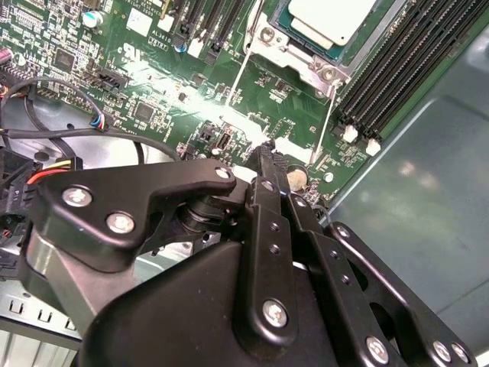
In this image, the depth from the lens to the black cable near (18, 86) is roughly nineteen centimetres.
